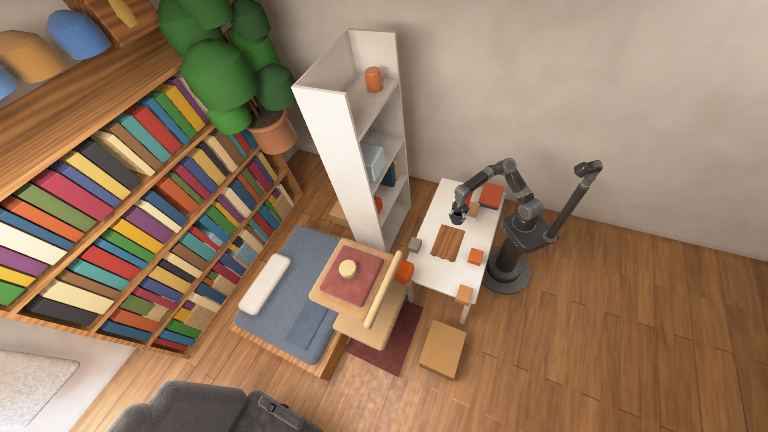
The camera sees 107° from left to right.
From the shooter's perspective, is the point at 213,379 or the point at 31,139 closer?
the point at 31,139

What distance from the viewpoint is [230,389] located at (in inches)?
69.76

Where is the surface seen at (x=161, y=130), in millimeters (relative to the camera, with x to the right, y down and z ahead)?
(-1510, -580, 1957)

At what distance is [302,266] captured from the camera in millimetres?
2587

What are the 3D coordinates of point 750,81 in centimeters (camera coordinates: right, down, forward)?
(206.6, -75.8, 162.5)

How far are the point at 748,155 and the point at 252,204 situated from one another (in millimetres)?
3852

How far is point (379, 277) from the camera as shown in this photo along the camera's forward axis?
1.598 metres

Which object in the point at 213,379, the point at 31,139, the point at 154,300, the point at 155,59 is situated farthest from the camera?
the point at 213,379

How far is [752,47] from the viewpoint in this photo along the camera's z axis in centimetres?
151.9

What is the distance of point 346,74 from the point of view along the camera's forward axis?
1999 mm

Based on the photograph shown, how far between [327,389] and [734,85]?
3381 mm

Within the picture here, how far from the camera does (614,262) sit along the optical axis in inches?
104.13

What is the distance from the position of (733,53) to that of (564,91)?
0.784 m

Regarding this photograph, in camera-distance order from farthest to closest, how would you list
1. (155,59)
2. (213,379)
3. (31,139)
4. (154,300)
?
1. (213,379)
2. (154,300)
3. (155,59)
4. (31,139)

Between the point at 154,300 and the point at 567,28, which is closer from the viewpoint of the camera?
the point at 567,28

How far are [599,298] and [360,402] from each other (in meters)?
2.194

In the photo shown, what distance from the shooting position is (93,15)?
157.0cm

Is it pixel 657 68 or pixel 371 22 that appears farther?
pixel 371 22

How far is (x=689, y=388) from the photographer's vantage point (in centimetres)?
207.3

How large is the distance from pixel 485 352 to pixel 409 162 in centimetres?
207.6

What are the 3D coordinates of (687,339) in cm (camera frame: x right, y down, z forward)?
(235.7, 95.9, 224.0)

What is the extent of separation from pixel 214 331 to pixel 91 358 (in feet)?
3.017

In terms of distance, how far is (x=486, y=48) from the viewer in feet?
6.729
